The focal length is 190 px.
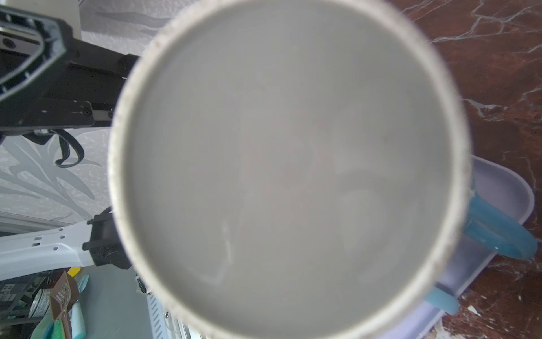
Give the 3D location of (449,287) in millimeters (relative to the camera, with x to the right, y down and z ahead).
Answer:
(187, 110, 192)

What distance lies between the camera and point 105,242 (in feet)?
1.073

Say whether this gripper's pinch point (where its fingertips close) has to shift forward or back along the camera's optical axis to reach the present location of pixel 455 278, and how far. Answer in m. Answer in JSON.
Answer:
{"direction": "forward", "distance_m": 0.098}

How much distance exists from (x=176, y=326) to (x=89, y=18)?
2.125 ft

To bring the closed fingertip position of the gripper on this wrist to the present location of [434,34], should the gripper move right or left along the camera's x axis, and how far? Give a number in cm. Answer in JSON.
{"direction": "right", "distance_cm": 27.6}

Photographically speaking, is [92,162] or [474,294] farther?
[92,162]

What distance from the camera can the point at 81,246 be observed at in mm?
315

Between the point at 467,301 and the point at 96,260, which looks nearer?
the point at 467,301

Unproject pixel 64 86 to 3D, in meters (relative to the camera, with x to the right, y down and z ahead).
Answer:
(-0.161, -0.064, 0.153)

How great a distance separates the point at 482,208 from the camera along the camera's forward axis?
14.2 centimetres

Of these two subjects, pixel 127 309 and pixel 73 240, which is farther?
pixel 127 309

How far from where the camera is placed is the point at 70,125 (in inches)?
6.17

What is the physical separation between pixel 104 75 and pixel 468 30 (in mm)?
477

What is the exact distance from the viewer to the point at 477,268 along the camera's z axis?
7.29 inches

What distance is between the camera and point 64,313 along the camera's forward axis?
0.536 m

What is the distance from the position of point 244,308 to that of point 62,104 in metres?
0.197

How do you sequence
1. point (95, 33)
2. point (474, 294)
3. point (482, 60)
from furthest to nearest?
point (95, 33)
point (482, 60)
point (474, 294)

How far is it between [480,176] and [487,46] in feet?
0.609

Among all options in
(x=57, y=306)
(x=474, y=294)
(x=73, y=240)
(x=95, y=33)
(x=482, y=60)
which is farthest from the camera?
(x=57, y=306)

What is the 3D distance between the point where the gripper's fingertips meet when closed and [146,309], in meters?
0.472

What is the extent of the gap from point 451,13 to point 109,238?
2.189ft

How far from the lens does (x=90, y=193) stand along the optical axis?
2.005ft

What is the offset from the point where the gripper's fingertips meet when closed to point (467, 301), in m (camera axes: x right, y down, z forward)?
(0.200, 0.068, 0.092)

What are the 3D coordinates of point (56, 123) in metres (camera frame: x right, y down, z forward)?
(-0.161, -0.035, 0.148)

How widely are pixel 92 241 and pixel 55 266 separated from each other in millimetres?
61

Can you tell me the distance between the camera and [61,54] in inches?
4.17

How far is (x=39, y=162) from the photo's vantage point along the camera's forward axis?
0.508 meters
